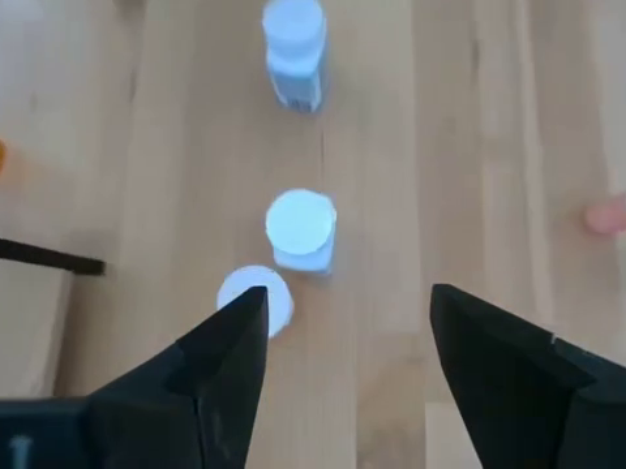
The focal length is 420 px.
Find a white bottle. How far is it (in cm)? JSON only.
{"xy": [294, 25], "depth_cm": 26.7}
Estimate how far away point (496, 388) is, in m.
0.076
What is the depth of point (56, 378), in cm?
31.8
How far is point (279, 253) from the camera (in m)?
0.249
